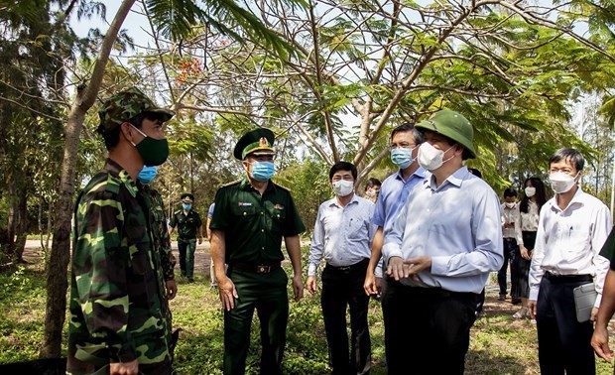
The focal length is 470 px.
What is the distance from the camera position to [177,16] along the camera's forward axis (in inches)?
101

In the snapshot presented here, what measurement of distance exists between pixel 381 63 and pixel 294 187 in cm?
1800

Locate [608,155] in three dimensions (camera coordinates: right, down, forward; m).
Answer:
(21.02, -2.25, 33.03)

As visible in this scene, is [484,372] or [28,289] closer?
[484,372]

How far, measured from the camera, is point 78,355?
188 cm

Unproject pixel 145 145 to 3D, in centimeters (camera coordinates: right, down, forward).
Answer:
(-73, -19, 213)

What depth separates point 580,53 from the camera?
4.78 m

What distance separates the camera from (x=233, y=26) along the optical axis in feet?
8.05

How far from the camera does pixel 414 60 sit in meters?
6.19

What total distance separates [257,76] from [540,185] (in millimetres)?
3623

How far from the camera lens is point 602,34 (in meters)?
4.26

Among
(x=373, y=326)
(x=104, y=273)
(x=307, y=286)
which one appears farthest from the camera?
(x=373, y=326)

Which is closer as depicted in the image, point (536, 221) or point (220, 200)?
point (220, 200)

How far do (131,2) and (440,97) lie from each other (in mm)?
4012

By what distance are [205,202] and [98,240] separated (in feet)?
78.8

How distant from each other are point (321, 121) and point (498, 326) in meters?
3.86

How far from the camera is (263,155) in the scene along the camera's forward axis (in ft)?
11.4

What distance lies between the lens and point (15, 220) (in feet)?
39.2

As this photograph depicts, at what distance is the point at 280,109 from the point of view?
6.38 m

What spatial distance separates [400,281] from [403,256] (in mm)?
161

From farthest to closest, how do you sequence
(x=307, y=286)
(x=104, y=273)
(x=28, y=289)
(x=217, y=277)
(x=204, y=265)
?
(x=204, y=265)
(x=28, y=289)
(x=307, y=286)
(x=217, y=277)
(x=104, y=273)

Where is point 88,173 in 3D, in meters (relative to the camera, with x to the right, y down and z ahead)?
(-4.28, -0.28, 9.25)

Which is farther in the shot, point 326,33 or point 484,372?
point 326,33
